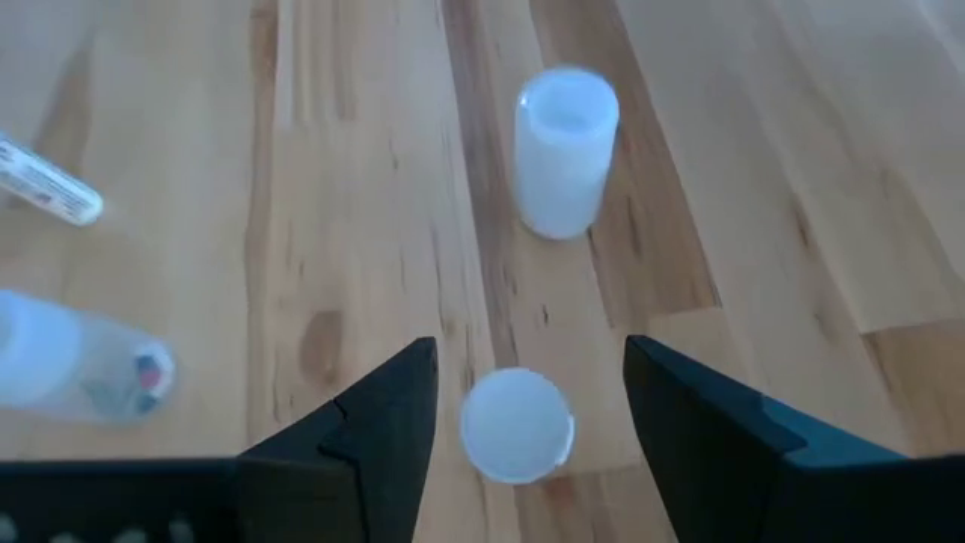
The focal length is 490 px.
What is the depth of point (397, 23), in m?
0.25
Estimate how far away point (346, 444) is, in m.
0.06
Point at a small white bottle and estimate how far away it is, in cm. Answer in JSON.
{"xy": [85, 368], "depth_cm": 14.8}
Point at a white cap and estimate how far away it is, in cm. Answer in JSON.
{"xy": [517, 429], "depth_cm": 11.3}
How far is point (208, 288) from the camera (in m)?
0.20
